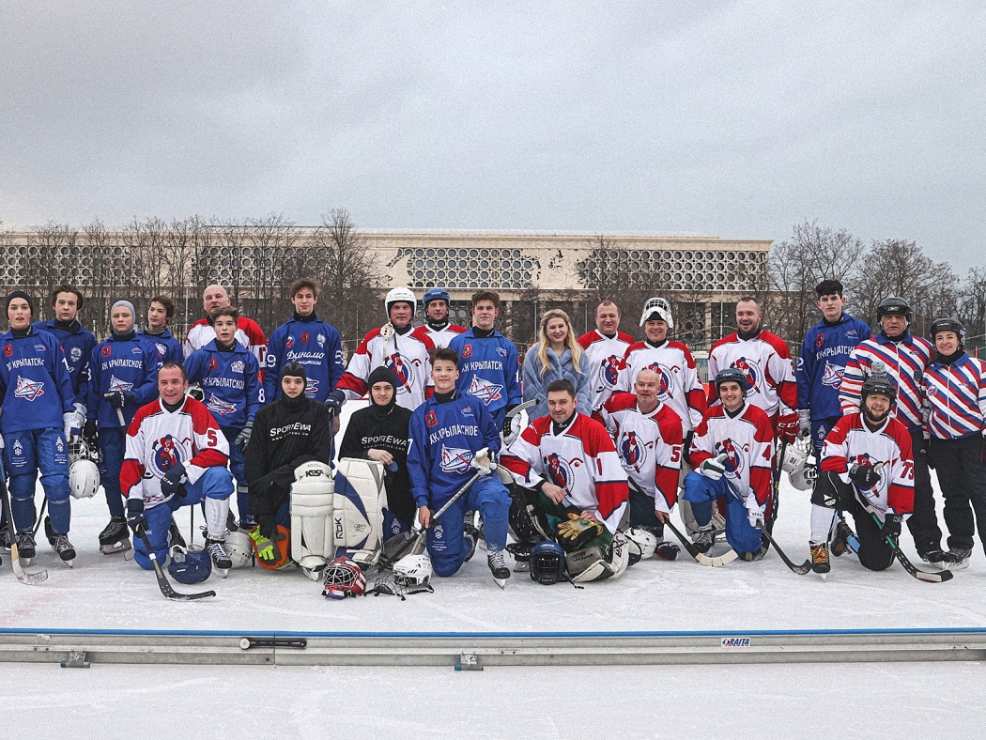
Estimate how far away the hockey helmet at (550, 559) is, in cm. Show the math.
Endpoints: (548, 540), (548, 585)
Physical size ≈ 28.2 cm
Size in pixels = 585 − 540 = 45 px
Focal length ≈ 860 px
Depth = focal length × physical size ÷ size in pixels = 860 × 28.2 ÷ 45 = 538.9 cm
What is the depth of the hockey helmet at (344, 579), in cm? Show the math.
Endpoints: (323, 578), (366, 579)
Physical size ≈ 25.1 cm
Size in pixels = √((366 − 323)² + (579 − 578)²) = 43 px
Depth = focal length × physical size ÷ size in pixels = 860 × 25.1 ÷ 43 = 502.0 cm
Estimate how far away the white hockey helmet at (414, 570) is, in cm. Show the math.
Endpoints: (392, 570), (432, 570)
Physical size ≈ 23.9 cm
Size in pixels = 432 − 392 = 40 px
Depth = focal length × physical size ÷ size in pixels = 860 × 23.9 ÷ 40 = 513.9 cm
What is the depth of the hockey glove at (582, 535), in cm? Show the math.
Endpoints: (556, 530), (603, 530)
Physical size ≈ 29.8 cm
Size in pixels = 603 − 556 = 47 px
Depth = focal length × physical size ÷ size in pixels = 860 × 29.8 ÷ 47 = 545.3 cm
